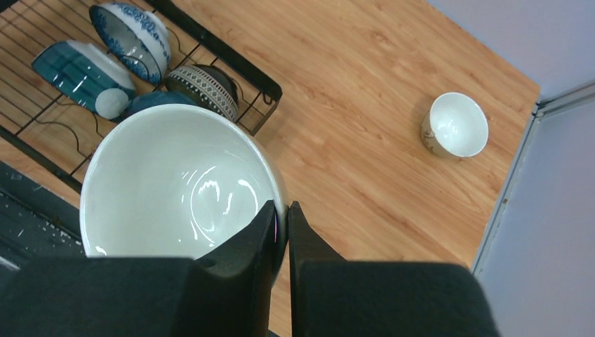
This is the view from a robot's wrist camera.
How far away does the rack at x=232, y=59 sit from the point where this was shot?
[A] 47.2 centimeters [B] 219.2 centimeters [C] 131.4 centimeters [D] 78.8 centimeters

[A] 47.2 centimeters

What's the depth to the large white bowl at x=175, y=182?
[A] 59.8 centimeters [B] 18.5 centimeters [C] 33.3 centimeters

[B] 18.5 centimeters

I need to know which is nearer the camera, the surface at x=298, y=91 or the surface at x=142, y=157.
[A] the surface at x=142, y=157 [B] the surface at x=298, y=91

[A] the surface at x=142, y=157

